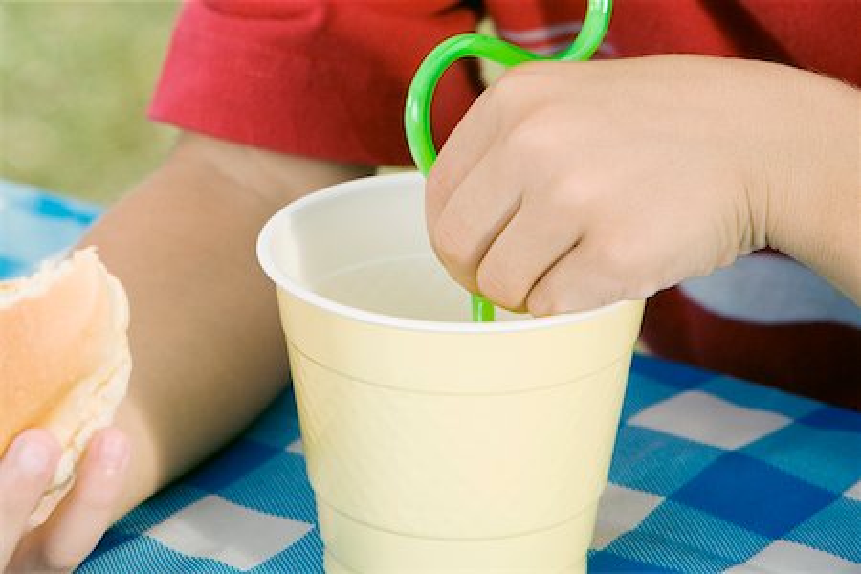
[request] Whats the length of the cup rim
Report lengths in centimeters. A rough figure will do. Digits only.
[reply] 9
